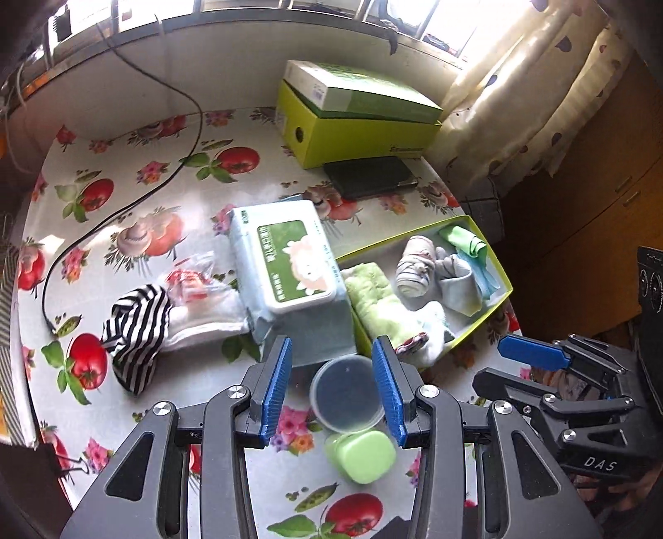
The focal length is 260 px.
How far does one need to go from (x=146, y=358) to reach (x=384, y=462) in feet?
0.781

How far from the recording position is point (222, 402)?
0.237 feet

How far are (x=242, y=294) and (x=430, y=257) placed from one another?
0.225 metres

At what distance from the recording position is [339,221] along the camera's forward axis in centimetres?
34.4

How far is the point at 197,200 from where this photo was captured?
11.81 inches

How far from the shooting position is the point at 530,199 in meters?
0.720

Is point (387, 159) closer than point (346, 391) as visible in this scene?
No

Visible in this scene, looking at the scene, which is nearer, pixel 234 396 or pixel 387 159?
pixel 234 396

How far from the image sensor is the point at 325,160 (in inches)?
14.62

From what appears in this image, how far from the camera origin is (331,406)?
193mm

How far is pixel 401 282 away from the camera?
0.967ft

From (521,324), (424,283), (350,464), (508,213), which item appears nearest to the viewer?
(350,464)

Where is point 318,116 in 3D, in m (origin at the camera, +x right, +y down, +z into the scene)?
(-0.015, -0.213, 0.286)

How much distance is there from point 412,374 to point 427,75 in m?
0.617

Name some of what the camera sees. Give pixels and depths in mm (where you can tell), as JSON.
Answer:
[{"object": "shallow yellow-green box", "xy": [397, 239], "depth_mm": 320}, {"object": "wipes pack", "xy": [290, 265], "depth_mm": 224}, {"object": "white cloth", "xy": [207, 319], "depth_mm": 227}, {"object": "clear packet", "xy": [191, 277]}, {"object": "black cable", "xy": [125, 208]}, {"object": "round plastic tub", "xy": [346, 394], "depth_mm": 201}]

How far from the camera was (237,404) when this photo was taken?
73 mm

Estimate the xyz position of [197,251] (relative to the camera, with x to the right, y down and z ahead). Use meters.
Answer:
(-0.158, -0.032, 0.273)

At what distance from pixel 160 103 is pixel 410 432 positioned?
1.752ft
